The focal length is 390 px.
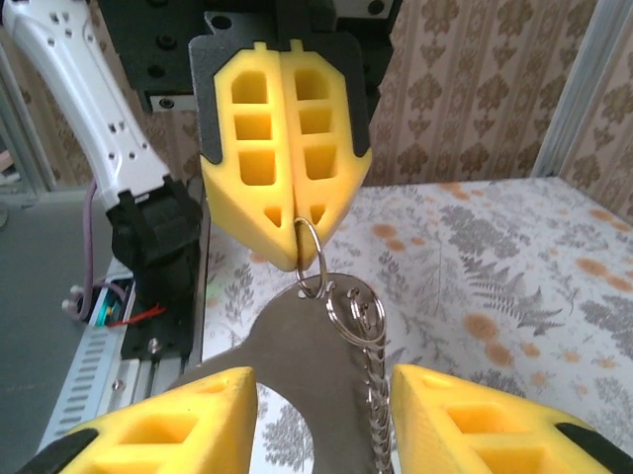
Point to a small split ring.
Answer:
(310, 251)

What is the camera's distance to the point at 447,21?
662 millimetres

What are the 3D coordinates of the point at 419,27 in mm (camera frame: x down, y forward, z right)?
(-361, 659, 173)

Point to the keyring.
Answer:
[308,364]

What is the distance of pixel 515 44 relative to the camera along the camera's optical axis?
70.6 centimetres

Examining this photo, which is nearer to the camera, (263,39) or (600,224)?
(263,39)

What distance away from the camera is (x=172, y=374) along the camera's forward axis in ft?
1.284

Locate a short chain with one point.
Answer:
[373, 395]

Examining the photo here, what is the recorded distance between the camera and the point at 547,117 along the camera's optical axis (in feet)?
2.640

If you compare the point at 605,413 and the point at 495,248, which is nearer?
the point at 605,413

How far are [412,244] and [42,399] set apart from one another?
487 millimetres

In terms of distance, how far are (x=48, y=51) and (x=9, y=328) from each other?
0.301 m

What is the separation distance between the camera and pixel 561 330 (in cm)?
45.6

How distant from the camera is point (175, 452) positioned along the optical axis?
0.059m

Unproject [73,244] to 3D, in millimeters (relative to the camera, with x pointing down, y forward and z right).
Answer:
(11, 556, -357)

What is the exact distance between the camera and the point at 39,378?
1.245 ft

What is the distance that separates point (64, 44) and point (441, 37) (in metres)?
0.582

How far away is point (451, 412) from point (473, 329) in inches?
16.64

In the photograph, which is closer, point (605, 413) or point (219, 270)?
point (605, 413)

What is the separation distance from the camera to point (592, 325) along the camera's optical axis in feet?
1.528
